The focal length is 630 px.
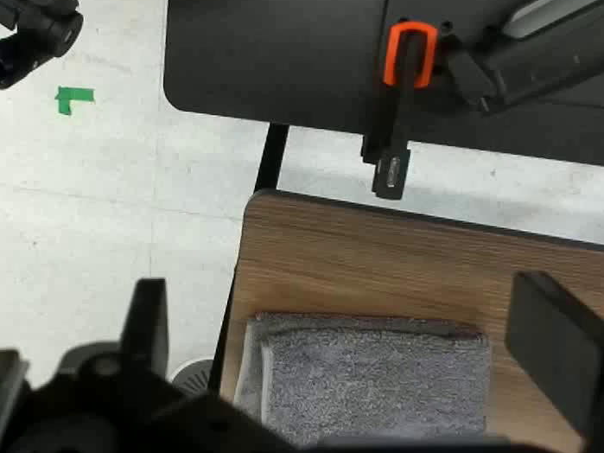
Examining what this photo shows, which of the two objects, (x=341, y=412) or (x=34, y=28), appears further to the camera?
(x=341, y=412)

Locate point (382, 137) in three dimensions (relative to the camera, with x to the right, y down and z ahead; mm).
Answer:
(52, -58, 423)

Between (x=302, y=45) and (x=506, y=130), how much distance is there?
145 millimetres

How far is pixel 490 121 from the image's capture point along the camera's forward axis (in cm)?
43.0

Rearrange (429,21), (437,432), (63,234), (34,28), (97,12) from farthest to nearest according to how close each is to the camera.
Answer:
(63,234)
(97,12)
(437,432)
(429,21)
(34,28)

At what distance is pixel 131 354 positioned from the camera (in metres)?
0.117

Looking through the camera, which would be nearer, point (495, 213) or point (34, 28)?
point (34, 28)

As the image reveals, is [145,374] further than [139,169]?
No

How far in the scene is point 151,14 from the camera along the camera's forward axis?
111.1 centimetres

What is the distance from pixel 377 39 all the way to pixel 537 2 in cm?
9.4

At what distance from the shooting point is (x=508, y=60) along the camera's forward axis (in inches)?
14.54

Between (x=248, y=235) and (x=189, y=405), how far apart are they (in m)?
0.385

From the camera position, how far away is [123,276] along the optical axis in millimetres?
1322

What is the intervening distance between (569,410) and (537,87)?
274mm

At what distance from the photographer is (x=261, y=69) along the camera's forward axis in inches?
16.94

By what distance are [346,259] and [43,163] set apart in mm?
962

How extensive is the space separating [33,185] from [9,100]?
17.7 centimetres

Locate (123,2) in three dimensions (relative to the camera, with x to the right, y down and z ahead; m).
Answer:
(-0.318, -0.401, 1.108)

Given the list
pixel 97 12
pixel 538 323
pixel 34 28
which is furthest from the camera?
pixel 97 12

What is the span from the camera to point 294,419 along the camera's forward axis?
1.602ft

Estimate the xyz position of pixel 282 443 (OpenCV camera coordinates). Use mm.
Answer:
(-3, 30, 87)

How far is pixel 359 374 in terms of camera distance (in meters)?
0.480

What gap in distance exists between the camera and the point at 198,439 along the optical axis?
0.086m
